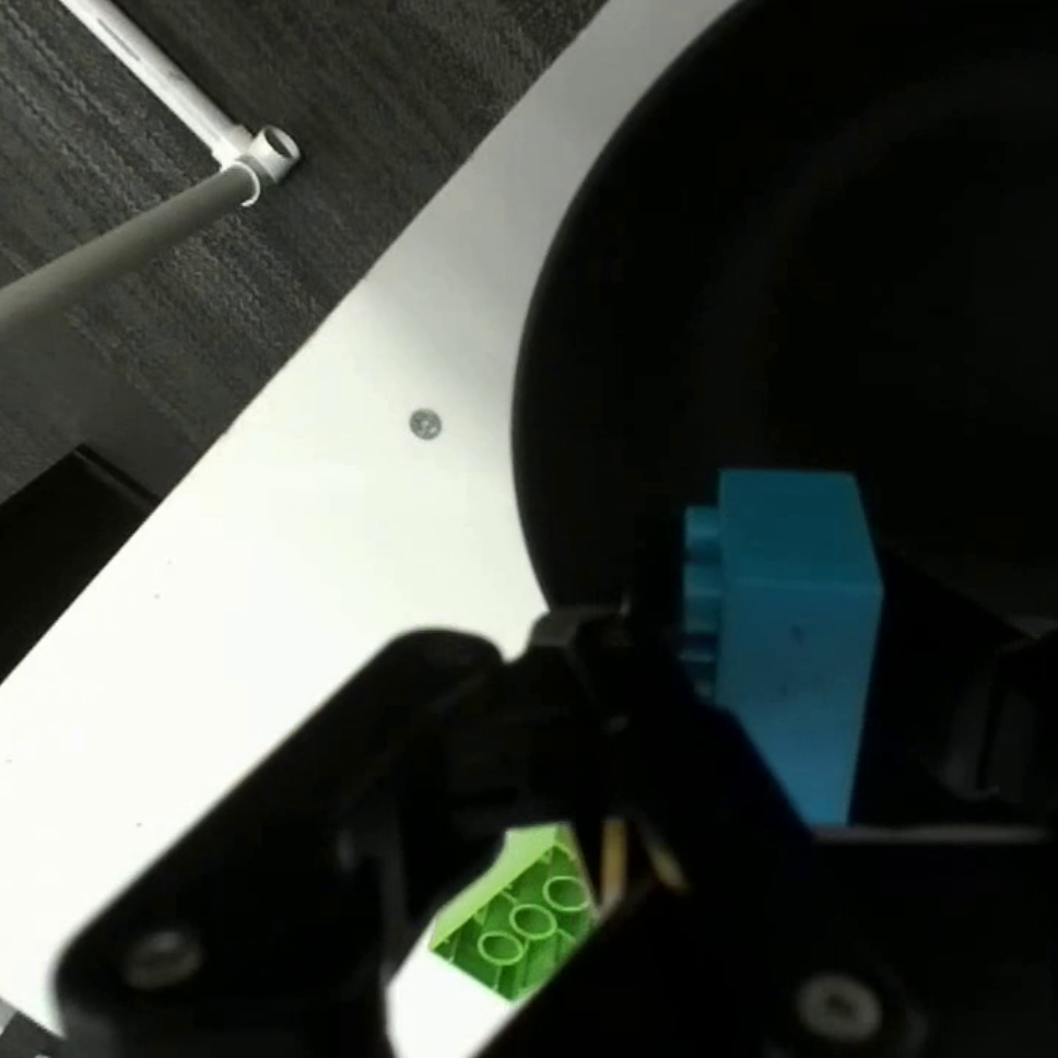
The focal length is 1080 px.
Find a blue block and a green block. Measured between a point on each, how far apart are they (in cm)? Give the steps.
Blue block: pixel (783, 592), depth ≈ 13.3 cm
Green block: pixel (510, 935), depth ≈ 30.9 cm
Difference in the image plane ≈ 11.5 cm
Depth difference = 30.9 - 13.3 = 17.6 cm
Distance = √(difference in the image plane² + depth difference²) = √(11.5² + 17.6²) = 21.0 cm
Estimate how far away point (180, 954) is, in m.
0.08
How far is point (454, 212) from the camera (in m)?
0.23
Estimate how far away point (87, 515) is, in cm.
125.4
